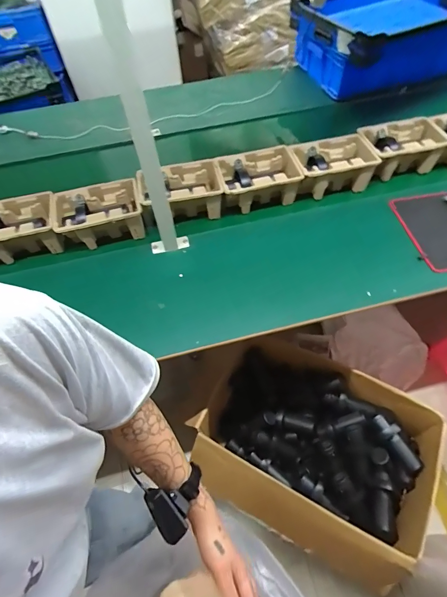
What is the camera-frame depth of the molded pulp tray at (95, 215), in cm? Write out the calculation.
Opposite edges: (53, 226), (141, 207)
Actual size across the view ≈ 24.3 cm
Size in pixels = √((141 - 53)² + (226 - 207)²) = 90 px
Focal length ≈ 340 px
Depth = focal length · actual size / size in pixels = 340 · 24.3 / 90 = 91.8 cm
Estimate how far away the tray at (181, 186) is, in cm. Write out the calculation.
Opposite edges: (137, 190), (223, 190)
Actual size across the view ≈ 24.6 cm
Size in pixels = 223 - 137 = 86 px
Depth = focal length · actual size / size in pixels = 340 · 24.6 / 86 = 97.3 cm
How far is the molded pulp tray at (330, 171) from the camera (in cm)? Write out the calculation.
Opposite edges: (302, 173), (380, 158)
Actual size across the view ≈ 24.0 cm
Size in pixels = √((380 - 302)² + (173 - 158)²) = 79 px
Depth = focal length · actual size / size in pixels = 340 · 24.0 / 79 = 103.3 cm
